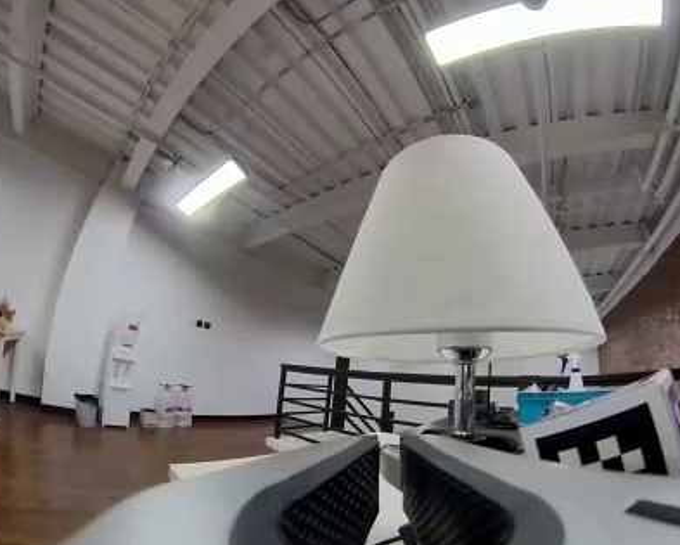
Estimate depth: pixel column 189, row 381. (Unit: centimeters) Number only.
277
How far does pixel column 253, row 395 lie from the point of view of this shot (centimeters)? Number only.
336
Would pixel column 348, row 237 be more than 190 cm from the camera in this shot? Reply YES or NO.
YES.
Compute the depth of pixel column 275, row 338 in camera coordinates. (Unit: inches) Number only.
151
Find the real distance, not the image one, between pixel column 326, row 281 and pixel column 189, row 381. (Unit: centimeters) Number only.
277
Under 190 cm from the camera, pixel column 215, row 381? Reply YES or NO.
NO.
